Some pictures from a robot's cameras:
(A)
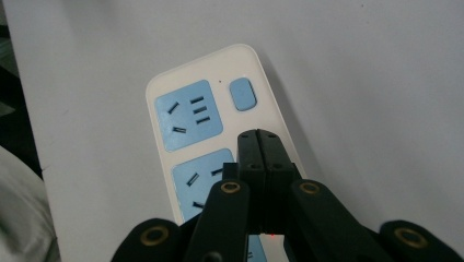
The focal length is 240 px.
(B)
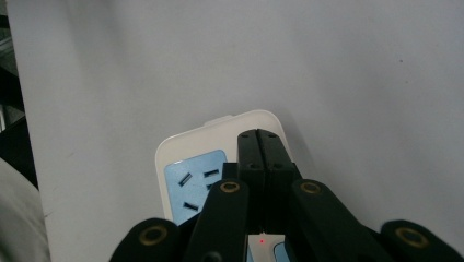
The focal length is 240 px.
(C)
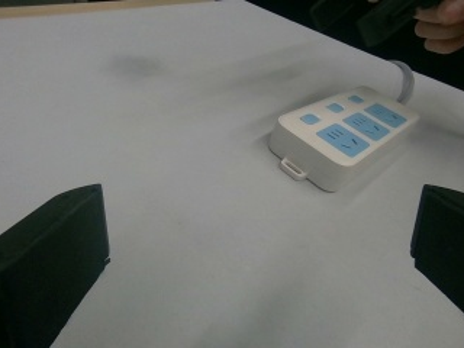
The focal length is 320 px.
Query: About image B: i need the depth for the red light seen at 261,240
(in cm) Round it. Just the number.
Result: 11
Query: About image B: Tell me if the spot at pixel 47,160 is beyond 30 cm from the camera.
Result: no
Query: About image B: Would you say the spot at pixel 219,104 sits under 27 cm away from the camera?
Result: yes
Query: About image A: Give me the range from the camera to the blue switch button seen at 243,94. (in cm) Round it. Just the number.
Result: 13
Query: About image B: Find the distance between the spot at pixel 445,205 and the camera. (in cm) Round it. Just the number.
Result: 12
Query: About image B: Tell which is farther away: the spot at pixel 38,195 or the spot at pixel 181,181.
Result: spot at pixel 38,195
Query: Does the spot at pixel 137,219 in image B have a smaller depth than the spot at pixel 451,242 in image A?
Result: no
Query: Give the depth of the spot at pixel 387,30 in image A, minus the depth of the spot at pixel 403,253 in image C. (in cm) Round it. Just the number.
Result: -6
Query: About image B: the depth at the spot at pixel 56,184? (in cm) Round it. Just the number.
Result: 17
